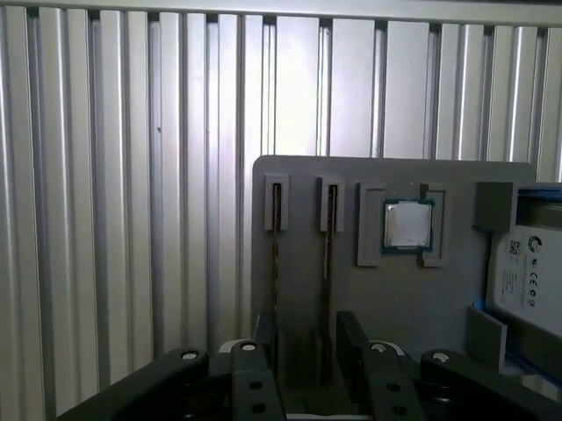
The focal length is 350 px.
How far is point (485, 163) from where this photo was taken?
24.6 centimetres

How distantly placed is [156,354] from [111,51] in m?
0.219

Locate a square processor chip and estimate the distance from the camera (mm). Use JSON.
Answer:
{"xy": [407, 225], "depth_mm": 235}

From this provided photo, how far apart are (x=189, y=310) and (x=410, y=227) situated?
0.169 m

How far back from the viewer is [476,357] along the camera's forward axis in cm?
24.5

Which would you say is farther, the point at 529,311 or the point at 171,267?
the point at 171,267

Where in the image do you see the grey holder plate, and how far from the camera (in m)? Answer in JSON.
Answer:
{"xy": [396, 174], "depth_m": 0.242}

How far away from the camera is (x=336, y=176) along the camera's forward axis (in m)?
0.241

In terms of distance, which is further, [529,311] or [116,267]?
[116,267]

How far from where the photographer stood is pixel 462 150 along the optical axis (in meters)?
0.252

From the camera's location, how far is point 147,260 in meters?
0.250

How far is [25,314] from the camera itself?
25.0cm

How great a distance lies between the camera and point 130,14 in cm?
23.5

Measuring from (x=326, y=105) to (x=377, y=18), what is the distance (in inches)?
2.77

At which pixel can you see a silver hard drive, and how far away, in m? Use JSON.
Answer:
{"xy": [524, 273], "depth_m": 0.214}

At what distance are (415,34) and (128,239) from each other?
0.252m

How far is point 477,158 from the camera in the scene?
0.831 ft

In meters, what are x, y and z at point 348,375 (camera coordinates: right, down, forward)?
(0.024, 0.058, 0.123)

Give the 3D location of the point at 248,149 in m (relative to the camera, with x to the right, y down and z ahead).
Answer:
(-0.023, -0.046, 0.246)
